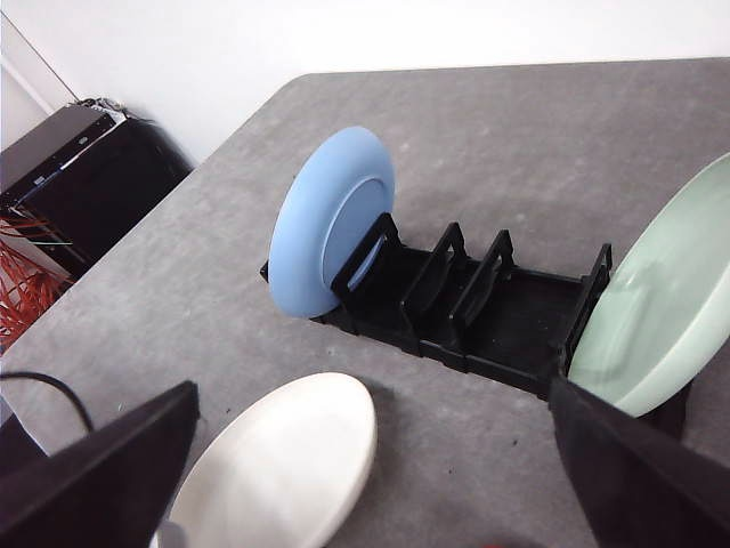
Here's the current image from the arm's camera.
From this vantage point, how far off is pixel (x=527, y=117)?
A) 36.3 cm B) 67.3 cm C) 19.6 cm
B

Distance of pixel (x=646, y=337) from the lens?
A) 38.3 cm B) 20.1 cm
A

What's the distance to pixel (x=248, y=465) from the camera position?
A) 48.3 cm B) 31.8 cm
A

What's the camera depth reading for pixel (x=210, y=242)?
A) 77.9 cm B) 22.7 cm C) 42.1 cm
A

pixel (x=234, y=330) vs pixel (x=386, y=408), which is further away
A) pixel (x=234, y=330) B) pixel (x=386, y=408)
A

How far does the camera sit from pixel (x=178, y=152)?
A) 390.7 cm B) 178.1 cm
B

Estimate how far pixel (x=527, y=117) lies from pixel (x=386, y=408) in the physical scene.
A) 28.3 cm B) 97.4 cm C) 64.5 cm D) 42.7 cm
D

